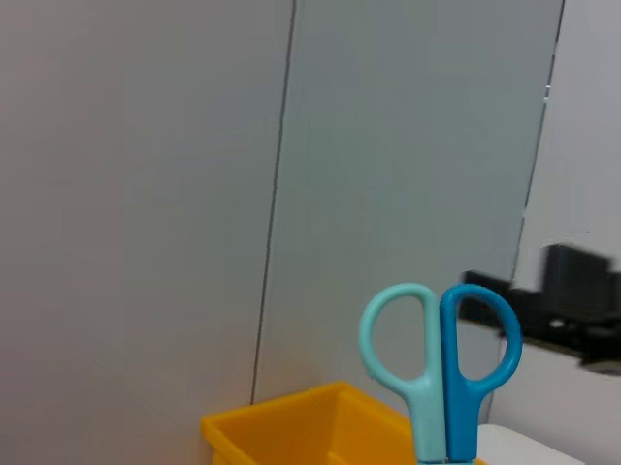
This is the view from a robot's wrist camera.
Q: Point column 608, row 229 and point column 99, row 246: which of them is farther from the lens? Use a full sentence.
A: Checking point column 608, row 229 against point column 99, row 246, the farther from the camera turns out to be point column 608, row 229.
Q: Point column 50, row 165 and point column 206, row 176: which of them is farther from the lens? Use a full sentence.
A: Checking point column 50, row 165 against point column 206, row 176, the farther from the camera turns out to be point column 206, row 176.
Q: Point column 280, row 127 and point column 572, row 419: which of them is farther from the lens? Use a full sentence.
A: Checking point column 280, row 127 against point column 572, row 419, the farther from the camera turns out to be point column 572, row 419.
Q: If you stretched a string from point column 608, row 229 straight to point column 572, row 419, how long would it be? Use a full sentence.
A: The direct distance between point column 608, row 229 and point column 572, row 419 works out to 223 mm.
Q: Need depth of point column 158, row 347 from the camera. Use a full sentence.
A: From the viewpoint of this photo, point column 158, row 347 is 380 mm away.
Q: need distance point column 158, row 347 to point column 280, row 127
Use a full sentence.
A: The distance separating point column 158, row 347 and point column 280, row 127 is roughly 171 mm.
